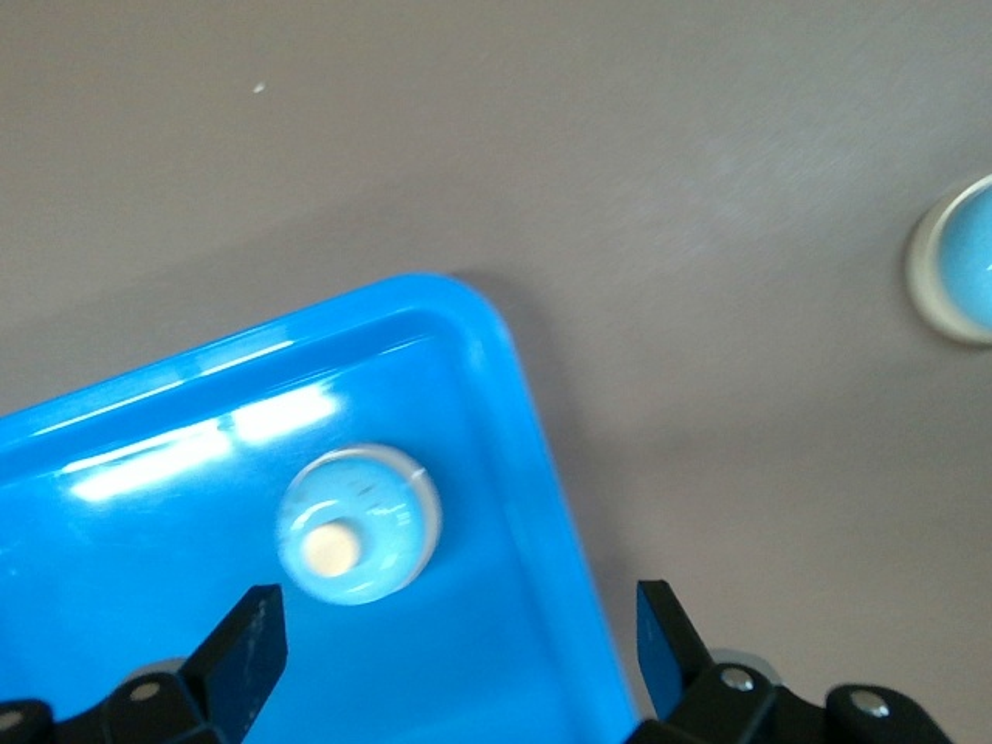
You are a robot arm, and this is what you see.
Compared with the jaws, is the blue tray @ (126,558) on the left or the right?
That's left.

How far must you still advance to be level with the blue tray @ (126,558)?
Approx. 10.6 centimeters.

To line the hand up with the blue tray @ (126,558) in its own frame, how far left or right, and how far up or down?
Move 15.9 centimeters left and 3.7 centimeters down.

